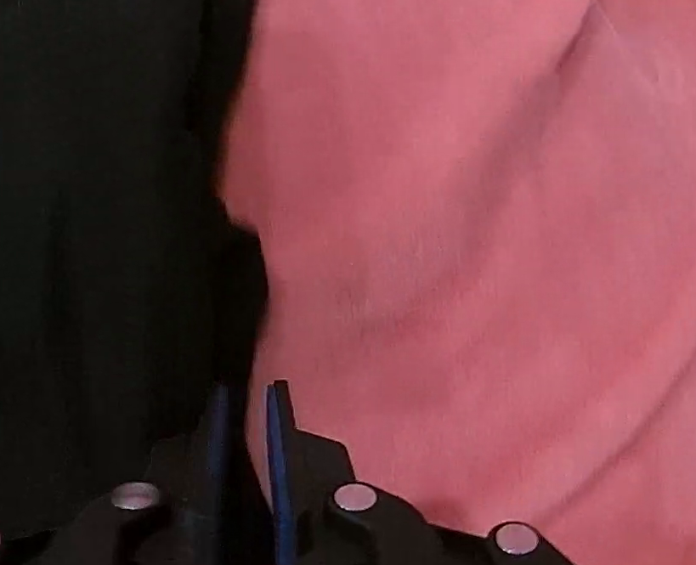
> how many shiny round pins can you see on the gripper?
three of them
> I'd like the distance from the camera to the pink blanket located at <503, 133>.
~6.3 in
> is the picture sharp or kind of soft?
it's a bit soft, with little fine detail showing in the cloth.
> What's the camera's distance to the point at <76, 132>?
~5.6 in
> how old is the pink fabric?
i can't tell its age from a photo.
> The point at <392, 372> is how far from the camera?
~5.4 in
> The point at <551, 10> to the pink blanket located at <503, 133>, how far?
~3.1 in
